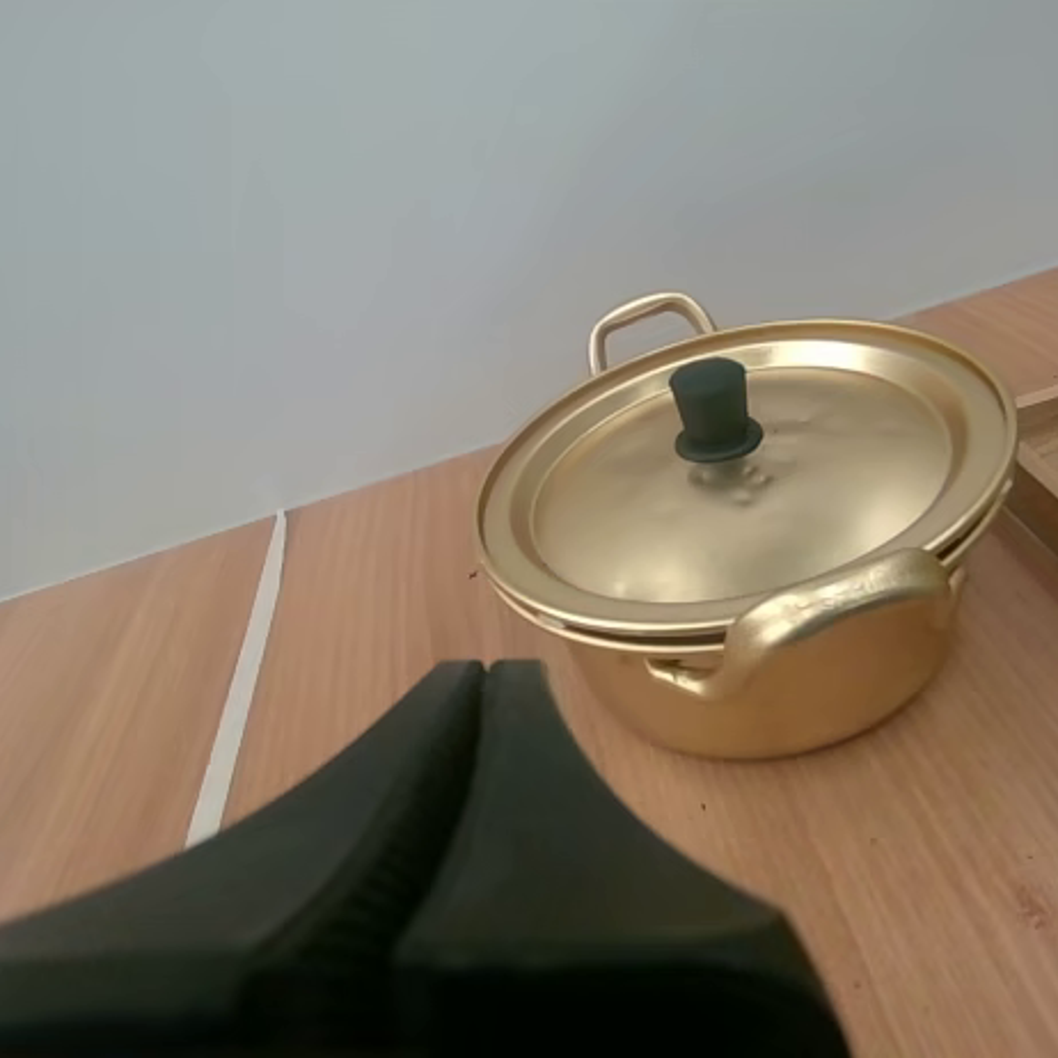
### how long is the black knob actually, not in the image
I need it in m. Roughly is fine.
0.03 metres

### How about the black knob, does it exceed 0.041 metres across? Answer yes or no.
no

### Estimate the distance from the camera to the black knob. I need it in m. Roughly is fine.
0.27 metres

